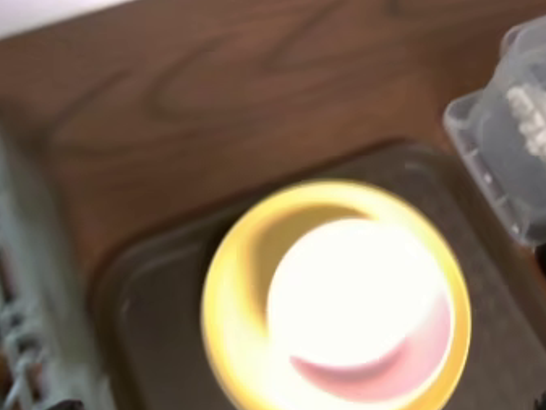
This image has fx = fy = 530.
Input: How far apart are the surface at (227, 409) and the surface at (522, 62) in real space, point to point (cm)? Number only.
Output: 32.4
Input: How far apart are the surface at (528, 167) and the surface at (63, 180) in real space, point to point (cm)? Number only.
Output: 36.4
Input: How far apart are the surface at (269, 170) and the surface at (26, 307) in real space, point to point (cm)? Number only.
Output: 20.8
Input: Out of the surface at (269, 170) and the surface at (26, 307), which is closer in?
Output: surface at (26, 307)
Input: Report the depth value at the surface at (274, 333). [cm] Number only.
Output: 34.2
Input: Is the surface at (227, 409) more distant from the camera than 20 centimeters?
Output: yes
